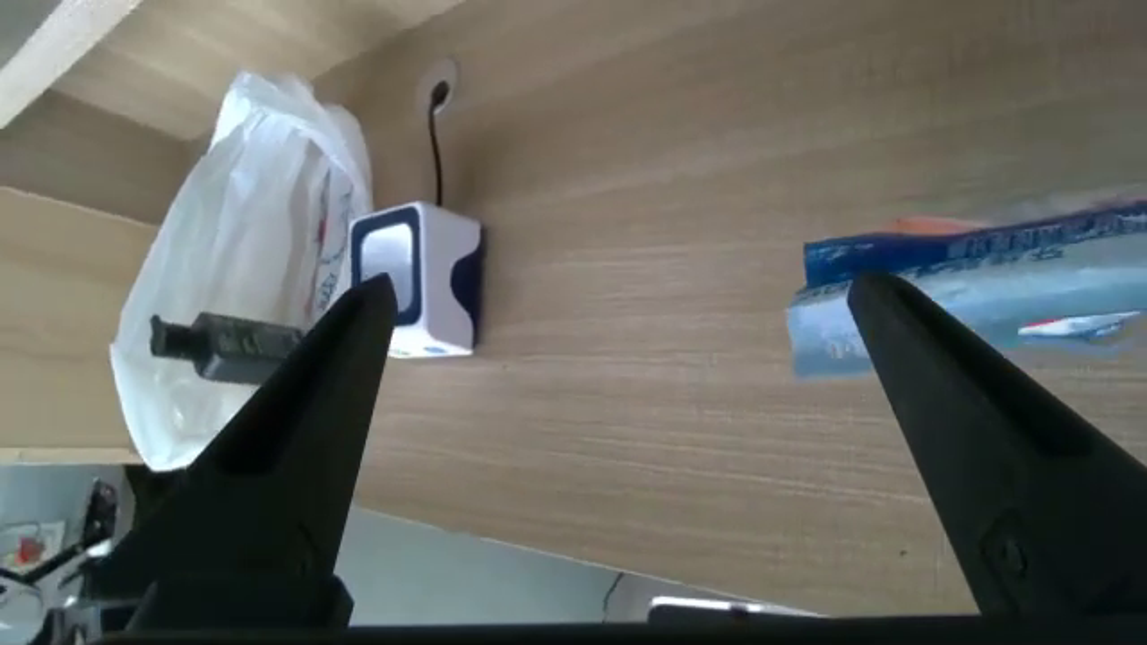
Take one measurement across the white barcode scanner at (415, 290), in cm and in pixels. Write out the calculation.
True size ≈ 12.4 cm
Opposite edges: (415, 203), (415, 357)
Size in pixels = 357 - 203 = 154 px
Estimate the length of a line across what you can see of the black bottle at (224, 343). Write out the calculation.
True size ≈ 6.3 cm
Opposite edges: (218, 380), (229, 316)
Size in pixels = sqrt((229 - 218)^2 + (380 - 316)^2) = 65 px
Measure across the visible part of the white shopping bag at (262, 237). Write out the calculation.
True size ≈ 35.8 cm
Opposite edges: (149, 464), (329, 104)
Size in pixels = sqrt((329 - 149)^2 + (464 - 104)^2) = 402 px
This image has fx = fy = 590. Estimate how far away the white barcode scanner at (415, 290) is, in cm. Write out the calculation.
Distance = focal length * true size / size in pixels = 590 * 12.4 / 154 = 47.5 cm
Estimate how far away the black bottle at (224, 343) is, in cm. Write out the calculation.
Distance = focal length * true size / size in pixels = 590 * 6.3 / 65 = 57.2 cm
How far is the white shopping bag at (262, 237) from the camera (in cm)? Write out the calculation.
Distance = focal length * true size / size in pixels = 590 * 35.8 / 402 = 52.5 cm
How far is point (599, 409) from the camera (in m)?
0.40
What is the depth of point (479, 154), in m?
0.52
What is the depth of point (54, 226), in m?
0.78
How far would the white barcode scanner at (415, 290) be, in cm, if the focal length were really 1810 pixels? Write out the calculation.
Distance = focal length * true size / size in pixels = 1810 * 12.4 / 154 = 145.7 cm
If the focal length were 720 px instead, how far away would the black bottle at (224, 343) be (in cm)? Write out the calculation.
Distance = focal length * true size / size in pixels = 720 * 6.3 / 65 = 69.8 cm
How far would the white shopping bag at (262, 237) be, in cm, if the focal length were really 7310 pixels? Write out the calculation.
Distance = focal length * true size / size in pixels = 7310 * 35.8 / 402 = 651.0 cm
